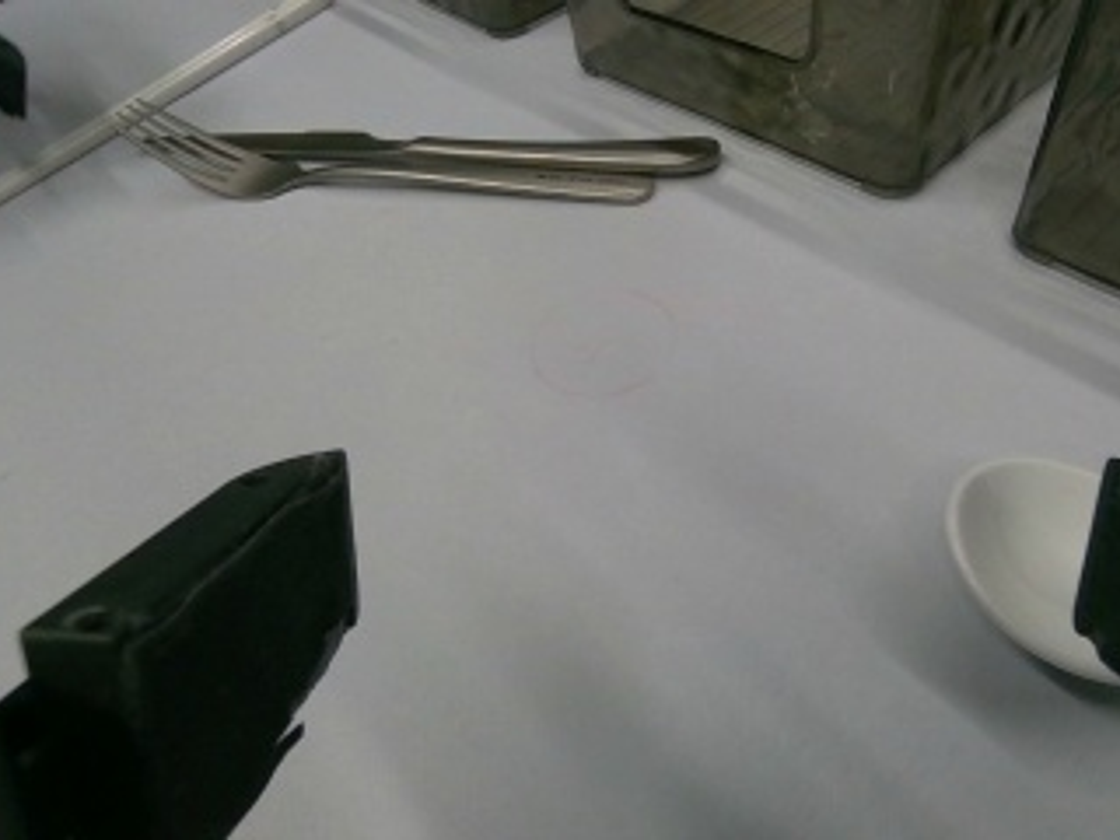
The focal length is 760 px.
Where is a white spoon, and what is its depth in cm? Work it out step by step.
Location: (1020, 512)
Edge pixels: (1015, 458), (1043, 660)
Apparent size = √((1043 - 1015)² + (660 - 458)²) = 204 px
True size ≈ 3.7 cm
Distance from the camera = focal length × true size / apparent size = 760 × 3.7 / 204 = 13.8 cm
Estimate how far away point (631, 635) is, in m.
0.15
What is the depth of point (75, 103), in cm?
33.6
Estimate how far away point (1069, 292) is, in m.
0.19
